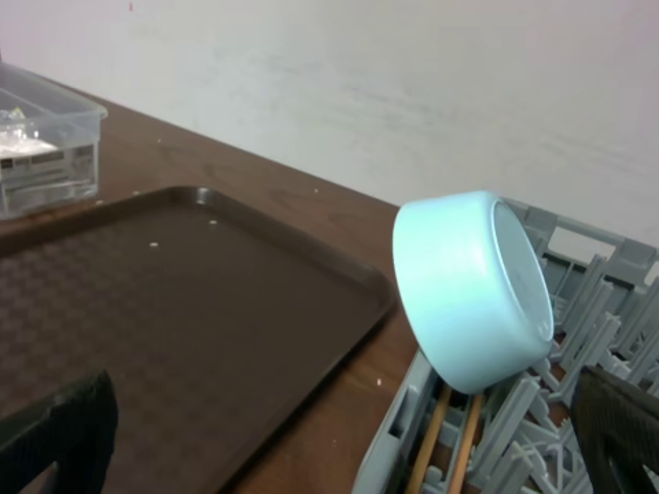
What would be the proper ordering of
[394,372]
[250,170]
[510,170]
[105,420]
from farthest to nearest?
[250,170]
[510,170]
[394,372]
[105,420]

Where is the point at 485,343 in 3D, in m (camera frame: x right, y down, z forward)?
(0.075, 0.046, 0.211)

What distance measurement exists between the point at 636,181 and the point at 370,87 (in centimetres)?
34.9

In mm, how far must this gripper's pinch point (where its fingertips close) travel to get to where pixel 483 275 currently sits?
136

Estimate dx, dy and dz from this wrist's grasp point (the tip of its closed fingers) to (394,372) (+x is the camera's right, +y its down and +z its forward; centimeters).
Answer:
(4.9, 6.6, 25.9)

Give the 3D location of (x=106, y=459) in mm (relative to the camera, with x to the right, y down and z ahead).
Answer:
(-44, 42, 90)

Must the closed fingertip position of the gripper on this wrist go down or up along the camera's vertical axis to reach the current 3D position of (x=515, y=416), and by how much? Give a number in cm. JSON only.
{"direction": "down", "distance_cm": 6.0}

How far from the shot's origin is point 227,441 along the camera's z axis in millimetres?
276

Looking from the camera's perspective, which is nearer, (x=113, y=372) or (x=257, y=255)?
(x=113, y=372)

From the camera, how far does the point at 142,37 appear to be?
73.8cm

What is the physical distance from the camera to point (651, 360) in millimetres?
370

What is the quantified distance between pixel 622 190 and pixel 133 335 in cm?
54.3

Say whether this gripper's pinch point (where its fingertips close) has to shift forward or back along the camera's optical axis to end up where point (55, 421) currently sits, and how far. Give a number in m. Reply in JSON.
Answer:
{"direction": "back", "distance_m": 0.023}

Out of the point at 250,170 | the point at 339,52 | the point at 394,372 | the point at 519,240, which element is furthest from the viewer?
the point at 250,170

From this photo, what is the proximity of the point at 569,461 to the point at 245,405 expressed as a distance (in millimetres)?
219

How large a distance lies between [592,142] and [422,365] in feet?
1.42

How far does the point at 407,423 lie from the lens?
193 mm

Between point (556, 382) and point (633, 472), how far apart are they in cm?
31.0

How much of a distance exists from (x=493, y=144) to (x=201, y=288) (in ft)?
1.31

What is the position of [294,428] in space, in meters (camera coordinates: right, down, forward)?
(-0.023, 0.119, 0.294)

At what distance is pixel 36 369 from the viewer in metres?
0.29

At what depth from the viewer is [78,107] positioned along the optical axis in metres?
0.48

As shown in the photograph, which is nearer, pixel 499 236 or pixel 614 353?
pixel 499 236

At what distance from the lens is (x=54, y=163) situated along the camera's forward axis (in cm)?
44.2

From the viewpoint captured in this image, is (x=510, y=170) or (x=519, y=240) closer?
(x=519, y=240)

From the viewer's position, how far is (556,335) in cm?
42.0

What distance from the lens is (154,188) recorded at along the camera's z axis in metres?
0.55
